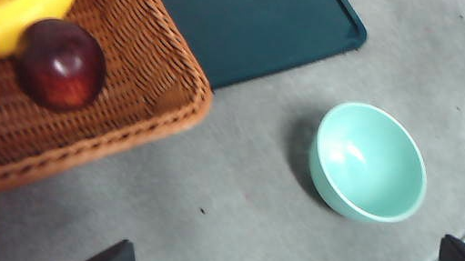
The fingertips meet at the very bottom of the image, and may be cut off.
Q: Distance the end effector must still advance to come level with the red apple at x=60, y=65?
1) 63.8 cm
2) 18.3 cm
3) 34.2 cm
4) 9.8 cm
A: 2)
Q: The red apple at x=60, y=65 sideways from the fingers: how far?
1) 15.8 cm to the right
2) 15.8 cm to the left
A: 2)
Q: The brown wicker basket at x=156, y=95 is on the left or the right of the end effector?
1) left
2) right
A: 1)
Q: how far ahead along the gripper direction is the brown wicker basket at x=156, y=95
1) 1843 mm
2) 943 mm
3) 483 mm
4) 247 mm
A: 4)
